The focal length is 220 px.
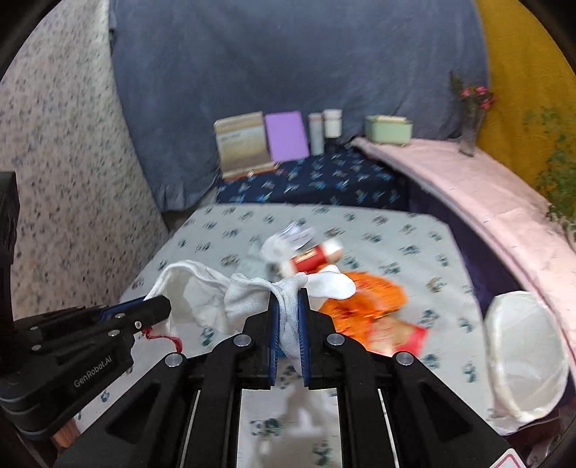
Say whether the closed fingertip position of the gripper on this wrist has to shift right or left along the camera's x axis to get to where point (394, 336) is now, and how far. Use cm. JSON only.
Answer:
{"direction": "right", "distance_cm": 12.3}

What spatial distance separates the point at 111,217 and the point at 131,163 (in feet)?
0.72

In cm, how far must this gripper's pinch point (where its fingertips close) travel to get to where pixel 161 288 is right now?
10.4

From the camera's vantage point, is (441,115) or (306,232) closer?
(306,232)

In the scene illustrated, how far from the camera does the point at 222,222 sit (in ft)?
1.78

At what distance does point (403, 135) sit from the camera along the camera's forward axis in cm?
78.6

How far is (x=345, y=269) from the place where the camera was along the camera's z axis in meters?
0.37

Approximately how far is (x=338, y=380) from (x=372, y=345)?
0.20m

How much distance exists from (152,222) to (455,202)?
1015mm

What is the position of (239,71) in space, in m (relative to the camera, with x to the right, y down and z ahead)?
(-0.201, -0.686, 0.687)

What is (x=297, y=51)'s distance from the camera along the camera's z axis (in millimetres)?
662

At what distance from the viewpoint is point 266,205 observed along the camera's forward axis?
0.58 m

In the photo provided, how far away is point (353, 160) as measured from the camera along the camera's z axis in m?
0.88

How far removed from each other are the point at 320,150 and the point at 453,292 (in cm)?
84.2

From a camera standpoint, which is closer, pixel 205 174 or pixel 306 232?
pixel 306 232

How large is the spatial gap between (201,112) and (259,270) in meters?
0.77

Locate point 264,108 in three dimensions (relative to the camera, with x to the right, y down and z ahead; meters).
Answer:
(-0.111, -0.580, 0.841)

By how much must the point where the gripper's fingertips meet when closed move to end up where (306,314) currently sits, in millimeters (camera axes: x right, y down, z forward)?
(6, -7, -39)

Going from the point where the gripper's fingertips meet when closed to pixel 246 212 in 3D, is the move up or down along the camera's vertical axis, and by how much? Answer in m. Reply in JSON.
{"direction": "up", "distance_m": 0.113}

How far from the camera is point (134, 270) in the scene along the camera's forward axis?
63.5 cm

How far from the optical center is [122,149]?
22.18 inches

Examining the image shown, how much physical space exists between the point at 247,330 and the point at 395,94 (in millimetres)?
1151

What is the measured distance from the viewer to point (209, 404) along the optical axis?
4.4 cm

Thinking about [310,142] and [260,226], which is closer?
[260,226]

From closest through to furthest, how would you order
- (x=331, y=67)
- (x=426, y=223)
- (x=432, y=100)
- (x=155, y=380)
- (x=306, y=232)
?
1. (x=155, y=380)
2. (x=306, y=232)
3. (x=426, y=223)
4. (x=331, y=67)
5. (x=432, y=100)

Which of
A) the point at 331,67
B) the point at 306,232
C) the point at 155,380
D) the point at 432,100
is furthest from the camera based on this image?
the point at 432,100

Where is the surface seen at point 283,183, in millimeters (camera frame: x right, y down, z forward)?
(-22, -201, 741)
